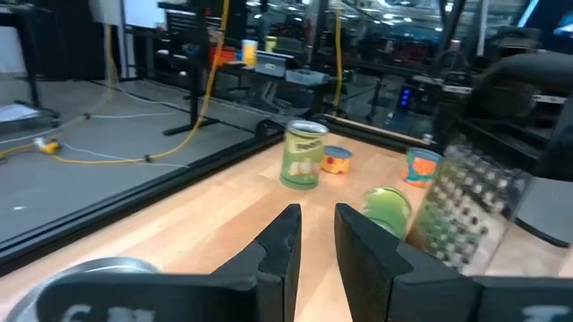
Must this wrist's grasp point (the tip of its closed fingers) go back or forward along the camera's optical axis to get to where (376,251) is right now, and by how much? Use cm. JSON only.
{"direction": "back", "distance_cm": 4.1}

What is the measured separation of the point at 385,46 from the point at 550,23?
2.553m

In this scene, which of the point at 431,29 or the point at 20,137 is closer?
the point at 20,137

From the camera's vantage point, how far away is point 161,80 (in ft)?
13.860

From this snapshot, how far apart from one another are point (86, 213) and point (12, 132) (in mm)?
2791

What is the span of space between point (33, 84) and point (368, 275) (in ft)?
11.318

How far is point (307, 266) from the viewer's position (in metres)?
0.318

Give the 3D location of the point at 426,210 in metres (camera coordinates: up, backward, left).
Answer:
(-0.049, -0.304, -0.145)

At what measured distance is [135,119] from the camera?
298.0 cm

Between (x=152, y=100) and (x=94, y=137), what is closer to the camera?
(x=94, y=137)

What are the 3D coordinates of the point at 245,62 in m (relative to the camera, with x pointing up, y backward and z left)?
(0.789, -2.243, 0.336)

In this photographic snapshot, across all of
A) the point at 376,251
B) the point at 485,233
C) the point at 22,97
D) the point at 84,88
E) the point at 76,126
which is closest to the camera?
the point at 376,251

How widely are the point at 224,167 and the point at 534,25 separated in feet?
2.880

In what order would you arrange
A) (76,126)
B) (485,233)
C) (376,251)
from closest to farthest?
(376,251) → (485,233) → (76,126)

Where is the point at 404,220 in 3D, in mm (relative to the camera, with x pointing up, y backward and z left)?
(-64, -327, -130)

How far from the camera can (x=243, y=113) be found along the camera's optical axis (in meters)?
3.741

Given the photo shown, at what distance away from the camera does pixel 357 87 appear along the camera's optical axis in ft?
11.059

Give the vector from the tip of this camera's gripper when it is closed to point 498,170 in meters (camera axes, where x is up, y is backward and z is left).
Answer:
(0.014, -0.106, -0.147)

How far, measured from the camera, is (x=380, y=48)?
10.314 feet

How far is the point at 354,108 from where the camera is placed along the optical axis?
346.7 cm

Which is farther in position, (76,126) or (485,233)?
(76,126)

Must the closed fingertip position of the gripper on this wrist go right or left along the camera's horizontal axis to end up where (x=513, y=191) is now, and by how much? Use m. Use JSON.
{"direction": "right", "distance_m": 0.146}

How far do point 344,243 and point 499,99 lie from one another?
0.237 m

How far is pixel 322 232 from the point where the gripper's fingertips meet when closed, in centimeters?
28.0

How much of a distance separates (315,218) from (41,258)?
303 millimetres

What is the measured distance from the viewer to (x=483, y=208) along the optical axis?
225 millimetres

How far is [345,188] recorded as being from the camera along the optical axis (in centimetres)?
50.0
